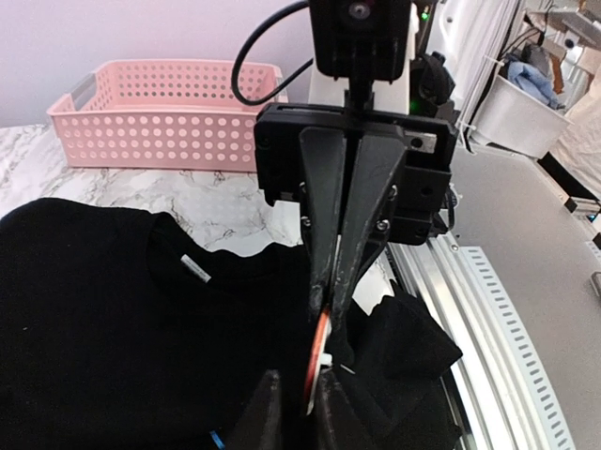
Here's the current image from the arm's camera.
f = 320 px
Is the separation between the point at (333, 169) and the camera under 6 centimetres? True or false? False
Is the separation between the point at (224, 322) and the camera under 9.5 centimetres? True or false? False
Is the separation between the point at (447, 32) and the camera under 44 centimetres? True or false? True
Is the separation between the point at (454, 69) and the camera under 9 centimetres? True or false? False
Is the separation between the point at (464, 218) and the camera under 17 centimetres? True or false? False
